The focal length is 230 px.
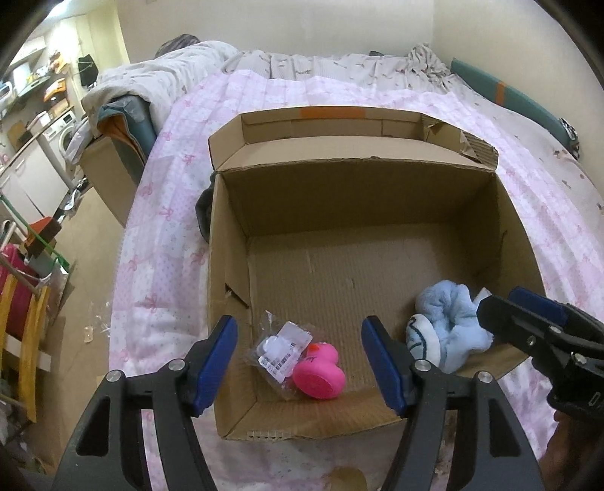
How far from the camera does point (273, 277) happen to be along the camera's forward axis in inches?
9.16

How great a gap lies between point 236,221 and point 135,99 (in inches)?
14.12

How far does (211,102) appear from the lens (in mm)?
444

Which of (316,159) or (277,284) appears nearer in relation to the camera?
(316,159)

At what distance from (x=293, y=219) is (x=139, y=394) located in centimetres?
19.8

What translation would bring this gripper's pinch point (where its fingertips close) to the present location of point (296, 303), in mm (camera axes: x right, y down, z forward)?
(-2, 10, 91)

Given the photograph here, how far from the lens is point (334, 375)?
0.160 meters

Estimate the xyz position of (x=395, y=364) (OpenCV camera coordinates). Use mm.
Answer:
(36, 40, 75)

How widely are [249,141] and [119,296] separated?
0.952 feet

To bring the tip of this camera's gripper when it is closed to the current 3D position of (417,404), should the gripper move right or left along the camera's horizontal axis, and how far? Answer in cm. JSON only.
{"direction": "right", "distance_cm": 3.7}

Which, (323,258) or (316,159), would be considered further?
(323,258)

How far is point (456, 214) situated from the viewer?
24.3 centimetres

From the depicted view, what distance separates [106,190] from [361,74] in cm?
112.6

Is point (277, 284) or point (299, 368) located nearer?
point (299, 368)

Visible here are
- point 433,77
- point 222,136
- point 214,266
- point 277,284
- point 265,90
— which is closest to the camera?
point 214,266

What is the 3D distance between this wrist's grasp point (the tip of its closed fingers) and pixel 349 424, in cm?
7.1

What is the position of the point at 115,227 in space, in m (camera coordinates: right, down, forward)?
(-1.064, -0.172, 1.031)

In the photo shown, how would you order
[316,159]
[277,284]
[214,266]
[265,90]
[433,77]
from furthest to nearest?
1. [433,77]
2. [265,90]
3. [277,284]
4. [316,159]
5. [214,266]

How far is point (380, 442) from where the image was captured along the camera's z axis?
147 millimetres

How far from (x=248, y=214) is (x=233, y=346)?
0.133 metres

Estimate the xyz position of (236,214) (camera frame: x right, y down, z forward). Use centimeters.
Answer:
(-5.6, -3.7, 19.9)

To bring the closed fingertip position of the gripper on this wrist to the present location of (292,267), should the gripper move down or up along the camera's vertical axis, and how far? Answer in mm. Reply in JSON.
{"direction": "up", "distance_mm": 24}

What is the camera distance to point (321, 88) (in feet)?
1.839

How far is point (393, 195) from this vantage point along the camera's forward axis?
20.5 cm

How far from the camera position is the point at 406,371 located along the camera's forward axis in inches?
2.78

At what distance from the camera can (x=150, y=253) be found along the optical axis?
259 mm

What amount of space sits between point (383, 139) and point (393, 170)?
12.3 centimetres
